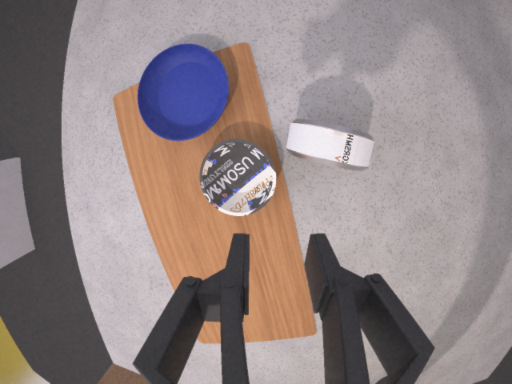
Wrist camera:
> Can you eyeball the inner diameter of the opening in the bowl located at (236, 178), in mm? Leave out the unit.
79
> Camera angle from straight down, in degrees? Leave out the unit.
16
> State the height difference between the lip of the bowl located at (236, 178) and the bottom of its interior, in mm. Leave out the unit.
21
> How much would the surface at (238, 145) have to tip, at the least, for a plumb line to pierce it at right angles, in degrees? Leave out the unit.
51
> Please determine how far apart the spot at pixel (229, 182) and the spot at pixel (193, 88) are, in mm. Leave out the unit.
124
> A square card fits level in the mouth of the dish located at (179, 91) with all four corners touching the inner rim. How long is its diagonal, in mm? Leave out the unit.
113
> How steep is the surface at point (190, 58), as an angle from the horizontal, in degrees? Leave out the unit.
36
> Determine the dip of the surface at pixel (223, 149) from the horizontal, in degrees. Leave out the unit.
51
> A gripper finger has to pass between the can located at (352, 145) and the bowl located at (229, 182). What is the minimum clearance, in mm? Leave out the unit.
21
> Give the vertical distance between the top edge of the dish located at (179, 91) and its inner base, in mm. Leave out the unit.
24
